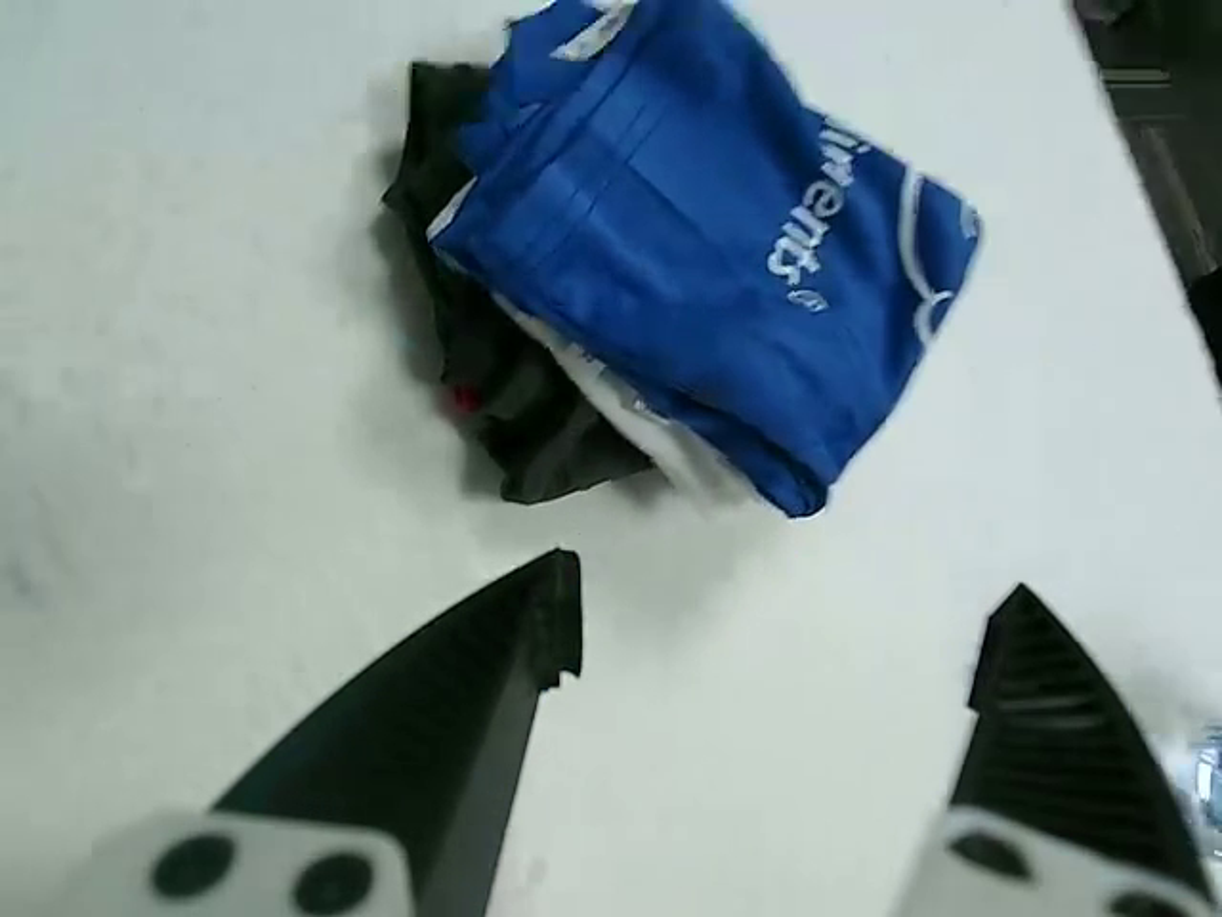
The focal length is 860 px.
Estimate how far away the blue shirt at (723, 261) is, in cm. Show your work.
True size ≈ 18.1 cm
Endpoints: (491, 69), (896, 404)
Apparent size = √((896 - 491)² + (404 - 69)²) = 526 px
Distance from the camera = focal length × true size / apparent size = 860 × 18.1 / 526 = 29.6 cm
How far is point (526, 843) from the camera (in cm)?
29.6
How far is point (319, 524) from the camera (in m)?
0.30
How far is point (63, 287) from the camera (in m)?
0.30
